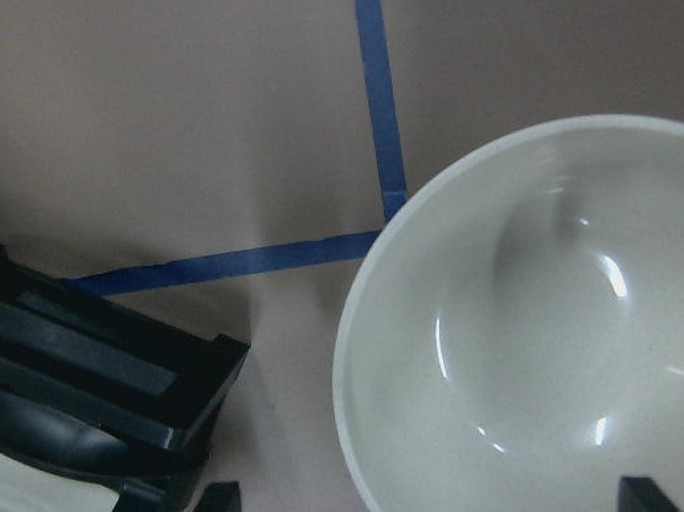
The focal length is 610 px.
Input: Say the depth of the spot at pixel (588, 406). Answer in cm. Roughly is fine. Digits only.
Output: 24
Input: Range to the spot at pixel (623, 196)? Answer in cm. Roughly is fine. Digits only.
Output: 21
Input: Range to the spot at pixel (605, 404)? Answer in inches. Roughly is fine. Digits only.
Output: 9
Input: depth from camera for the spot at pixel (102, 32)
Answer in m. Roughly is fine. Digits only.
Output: 0.24
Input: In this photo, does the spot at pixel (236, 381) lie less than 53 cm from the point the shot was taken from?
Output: Yes
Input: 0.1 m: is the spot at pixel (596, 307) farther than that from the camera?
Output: Yes
